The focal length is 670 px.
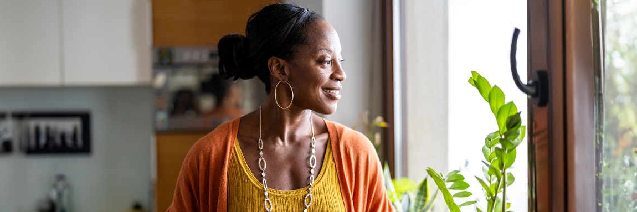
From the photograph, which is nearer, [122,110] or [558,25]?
[558,25]

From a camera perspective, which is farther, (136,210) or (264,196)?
(136,210)

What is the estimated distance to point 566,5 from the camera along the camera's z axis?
1298mm

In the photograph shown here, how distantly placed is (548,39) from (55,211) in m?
2.52

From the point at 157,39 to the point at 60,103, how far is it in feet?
2.39

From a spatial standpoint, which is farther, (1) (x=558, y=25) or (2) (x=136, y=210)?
(2) (x=136, y=210)

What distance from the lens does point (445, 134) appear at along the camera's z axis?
72.4 inches

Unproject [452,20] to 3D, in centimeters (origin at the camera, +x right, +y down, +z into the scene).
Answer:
(35, -22, 178)

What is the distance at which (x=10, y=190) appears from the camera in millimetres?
3127

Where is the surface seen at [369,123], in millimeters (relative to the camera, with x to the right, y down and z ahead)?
(162, 57, 2160)

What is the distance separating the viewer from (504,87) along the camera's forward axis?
1552 millimetres

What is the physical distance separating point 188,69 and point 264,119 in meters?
1.57

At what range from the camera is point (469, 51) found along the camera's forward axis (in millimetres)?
1700

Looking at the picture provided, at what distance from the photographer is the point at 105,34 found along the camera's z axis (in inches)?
110

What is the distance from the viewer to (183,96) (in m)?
2.77

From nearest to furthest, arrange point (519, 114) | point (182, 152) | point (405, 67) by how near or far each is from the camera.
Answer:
point (519, 114)
point (405, 67)
point (182, 152)

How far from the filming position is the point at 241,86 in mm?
2800

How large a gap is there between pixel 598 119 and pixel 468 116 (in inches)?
19.8

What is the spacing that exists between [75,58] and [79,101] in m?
0.44

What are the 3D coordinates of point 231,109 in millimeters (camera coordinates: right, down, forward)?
(-368, 16, 2811)

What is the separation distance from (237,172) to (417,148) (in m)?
0.93

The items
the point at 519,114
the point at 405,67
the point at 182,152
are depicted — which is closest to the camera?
the point at 519,114

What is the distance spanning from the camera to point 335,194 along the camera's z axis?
1.22m
